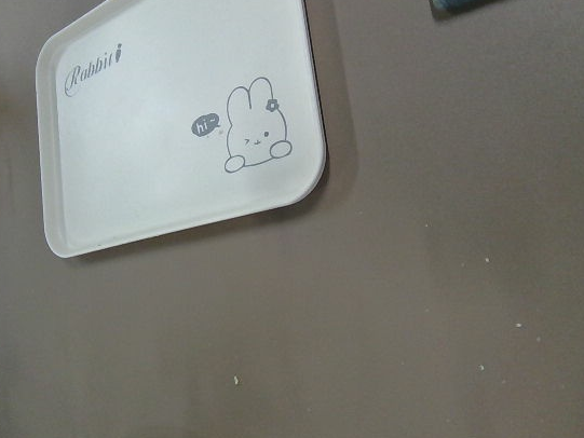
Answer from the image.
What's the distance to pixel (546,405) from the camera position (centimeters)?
25.8
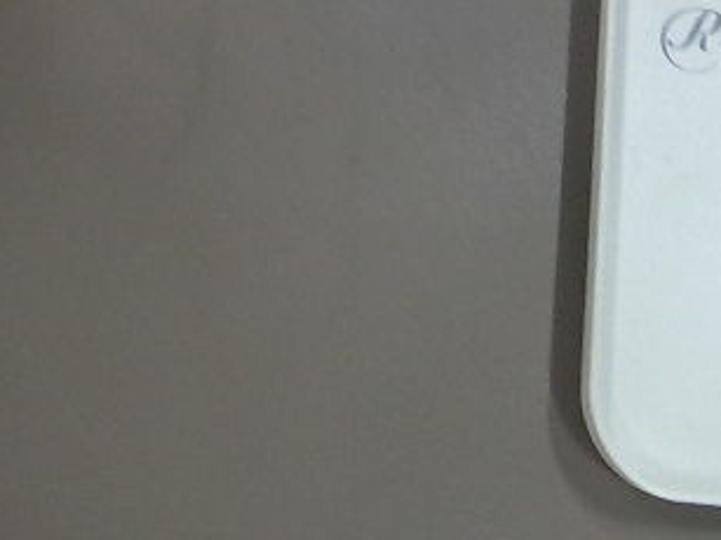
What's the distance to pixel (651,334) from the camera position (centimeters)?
38.3
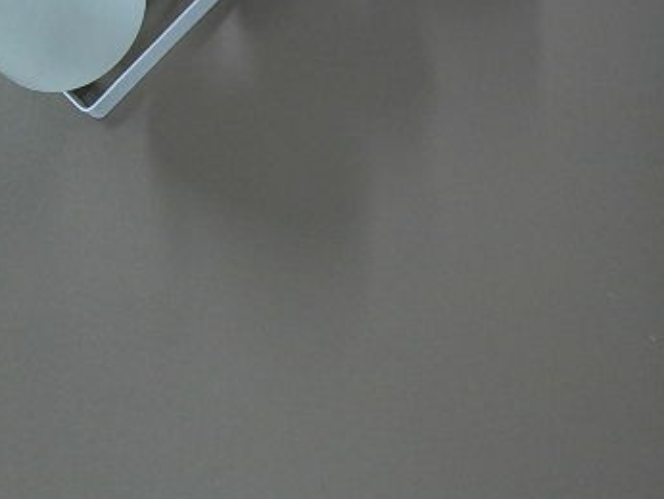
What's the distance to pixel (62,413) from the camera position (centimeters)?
45.3
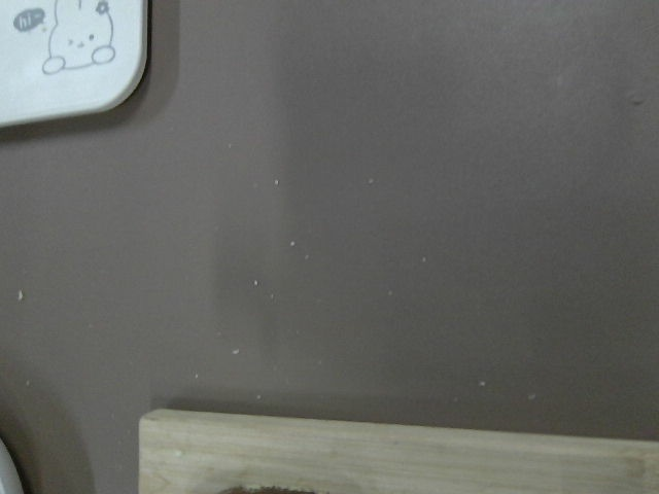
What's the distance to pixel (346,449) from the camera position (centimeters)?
23.2
